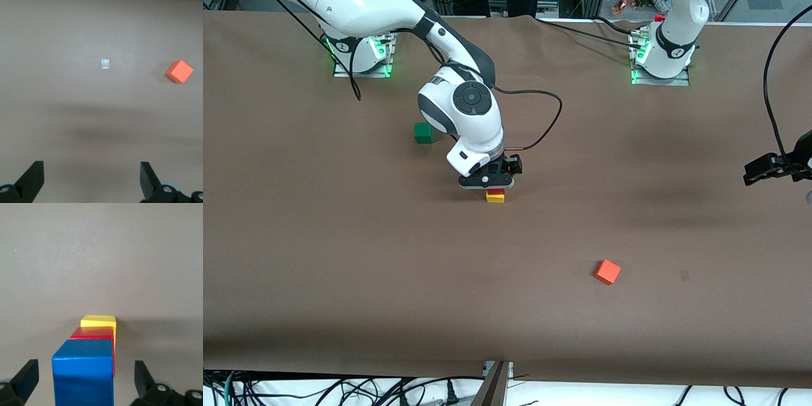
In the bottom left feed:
Between point (50, 377) and the blue block at (83, 374), the object deeper in the scene is point (50, 377).
The distance from the camera to point (25, 300) comes out to 28.2 cm.
Going straight from the blue block at (83, 374) to point (103, 287) covers 16.5 cm.
